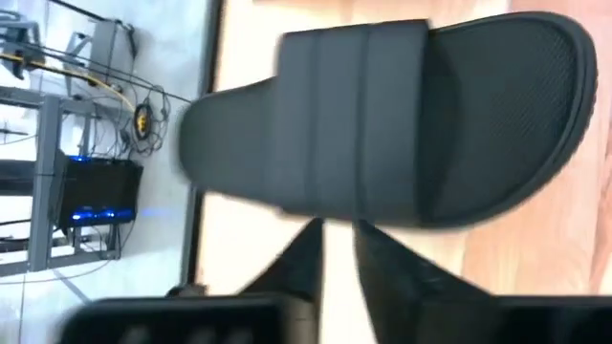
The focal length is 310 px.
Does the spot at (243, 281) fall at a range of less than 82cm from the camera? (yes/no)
yes
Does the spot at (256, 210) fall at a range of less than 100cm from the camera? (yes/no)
yes
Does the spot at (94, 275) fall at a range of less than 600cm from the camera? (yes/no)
yes
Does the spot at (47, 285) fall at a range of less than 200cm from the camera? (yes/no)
no
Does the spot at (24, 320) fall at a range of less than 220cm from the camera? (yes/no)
no
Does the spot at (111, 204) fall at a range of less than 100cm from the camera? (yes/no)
no
